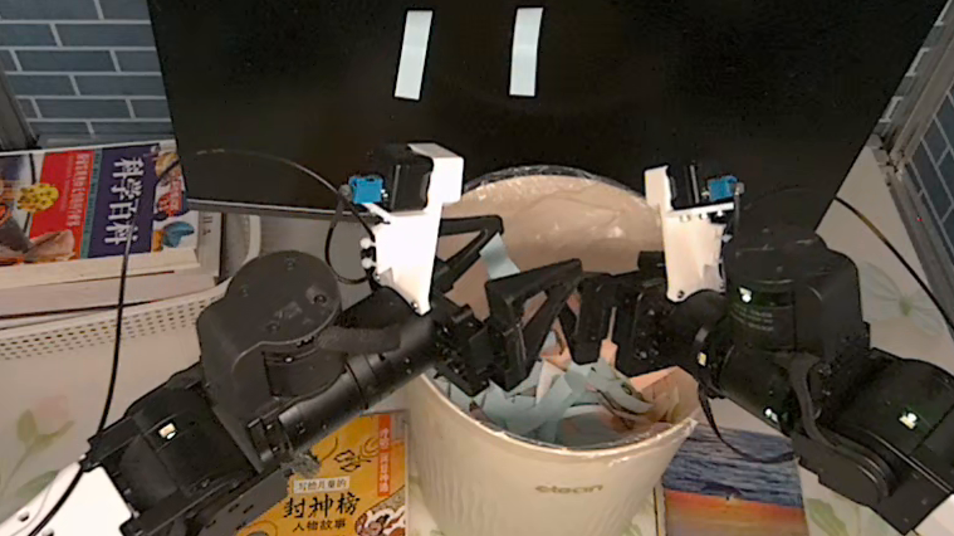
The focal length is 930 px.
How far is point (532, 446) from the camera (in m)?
0.633
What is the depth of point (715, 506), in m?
0.899
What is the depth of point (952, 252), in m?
1.179
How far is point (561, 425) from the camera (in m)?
0.812
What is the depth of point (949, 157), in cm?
118.1
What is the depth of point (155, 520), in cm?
45.3
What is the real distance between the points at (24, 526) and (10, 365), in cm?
59.9
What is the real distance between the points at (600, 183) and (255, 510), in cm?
42.2
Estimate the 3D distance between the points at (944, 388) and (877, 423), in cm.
4.7
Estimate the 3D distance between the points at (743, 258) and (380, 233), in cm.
20.7
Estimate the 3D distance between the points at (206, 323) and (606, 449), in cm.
31.3
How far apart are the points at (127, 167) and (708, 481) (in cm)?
70.5
